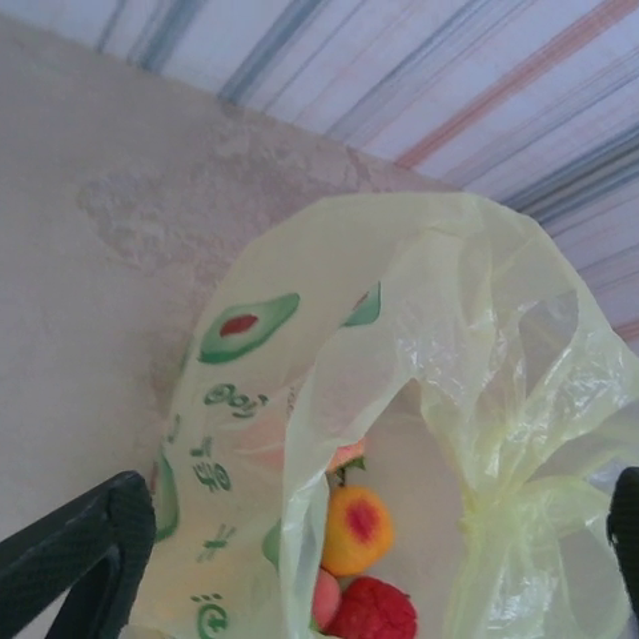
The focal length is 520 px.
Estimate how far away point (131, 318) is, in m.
0.368
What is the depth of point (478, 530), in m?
0.244
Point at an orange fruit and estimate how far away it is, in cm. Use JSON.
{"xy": [357, 529], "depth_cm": 38.2}
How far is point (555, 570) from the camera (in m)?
0.241
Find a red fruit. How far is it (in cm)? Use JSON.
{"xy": [374, 613], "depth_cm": 36.3}
